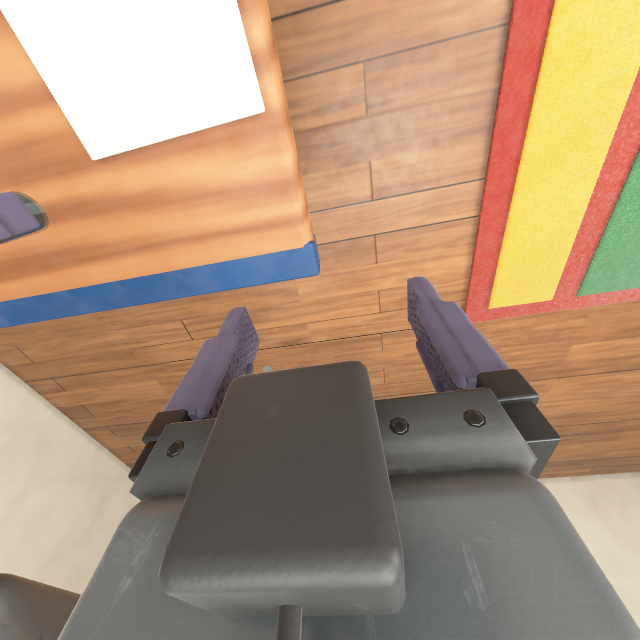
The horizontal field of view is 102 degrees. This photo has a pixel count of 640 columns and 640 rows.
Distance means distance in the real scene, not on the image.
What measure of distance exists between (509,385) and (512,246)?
1.259 m

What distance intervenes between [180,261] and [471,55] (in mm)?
1026

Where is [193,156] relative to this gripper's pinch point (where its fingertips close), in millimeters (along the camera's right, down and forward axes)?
(-143, -174, 125)

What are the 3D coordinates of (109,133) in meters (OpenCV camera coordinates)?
(-0.219, -0.194, 0.269)

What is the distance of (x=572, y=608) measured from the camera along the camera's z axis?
0.120 feet

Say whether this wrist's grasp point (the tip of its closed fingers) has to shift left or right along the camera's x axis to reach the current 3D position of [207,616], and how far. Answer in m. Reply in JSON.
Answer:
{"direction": "left", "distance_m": 0.023}

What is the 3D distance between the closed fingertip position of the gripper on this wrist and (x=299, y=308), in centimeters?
112.0

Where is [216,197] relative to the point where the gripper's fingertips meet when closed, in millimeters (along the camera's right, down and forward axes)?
(-127, -140, 149)

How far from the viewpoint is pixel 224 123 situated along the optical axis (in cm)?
26.6

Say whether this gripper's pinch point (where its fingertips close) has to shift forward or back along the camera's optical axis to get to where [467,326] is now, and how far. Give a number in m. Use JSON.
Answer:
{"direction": "back", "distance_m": 0.055}

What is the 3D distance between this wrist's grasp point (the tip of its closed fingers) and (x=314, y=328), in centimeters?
118.5

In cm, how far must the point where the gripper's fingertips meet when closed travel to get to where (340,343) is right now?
125.0

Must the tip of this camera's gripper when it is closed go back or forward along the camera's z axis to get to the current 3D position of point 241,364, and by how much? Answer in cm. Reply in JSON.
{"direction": "back", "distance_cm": 2.1}

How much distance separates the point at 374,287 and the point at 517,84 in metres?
0.778

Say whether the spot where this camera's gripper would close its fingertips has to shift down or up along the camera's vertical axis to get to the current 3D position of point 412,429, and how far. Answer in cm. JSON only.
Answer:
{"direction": "down", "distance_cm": 3.1}

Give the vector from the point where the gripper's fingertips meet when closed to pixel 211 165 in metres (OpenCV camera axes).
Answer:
(-0.125, -0.167, 0.130)

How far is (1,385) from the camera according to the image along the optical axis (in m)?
1.507

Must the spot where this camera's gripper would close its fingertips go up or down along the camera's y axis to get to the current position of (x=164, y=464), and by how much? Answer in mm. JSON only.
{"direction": "down", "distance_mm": 43}

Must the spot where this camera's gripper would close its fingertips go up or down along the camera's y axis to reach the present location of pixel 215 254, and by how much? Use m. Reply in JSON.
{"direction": "up", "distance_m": 0.083}

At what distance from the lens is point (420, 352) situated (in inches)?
5.09
